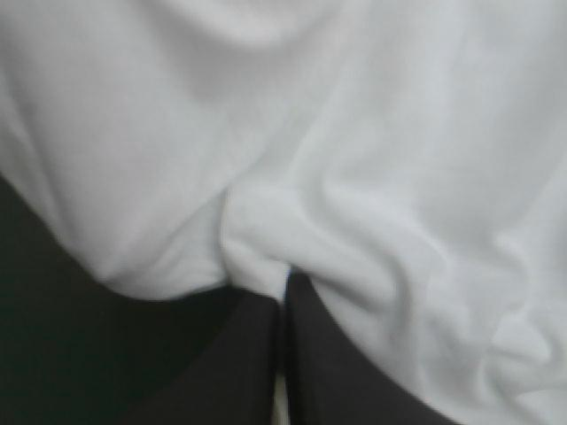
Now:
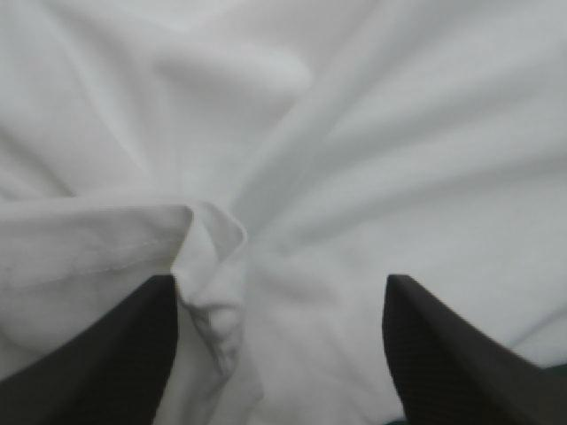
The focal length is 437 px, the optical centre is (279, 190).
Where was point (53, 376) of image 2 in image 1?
on the gripper
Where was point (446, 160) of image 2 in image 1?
out of view
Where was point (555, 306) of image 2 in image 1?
out of view
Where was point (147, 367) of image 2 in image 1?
on the gripper
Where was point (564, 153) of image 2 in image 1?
out of view
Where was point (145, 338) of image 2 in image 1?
on the gripper
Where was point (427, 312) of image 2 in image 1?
on the gripper
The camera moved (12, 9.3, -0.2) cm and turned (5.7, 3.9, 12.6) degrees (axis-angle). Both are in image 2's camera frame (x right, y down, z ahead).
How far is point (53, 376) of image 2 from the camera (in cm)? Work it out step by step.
Match in image 1: it moves with the camera, so can't triangulate
Estimated depth ≈ 7.1 cm
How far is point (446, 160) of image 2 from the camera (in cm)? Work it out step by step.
Match in image 1: out of view, so can't triangulate
Estimated depth ≈ 17.1 cm
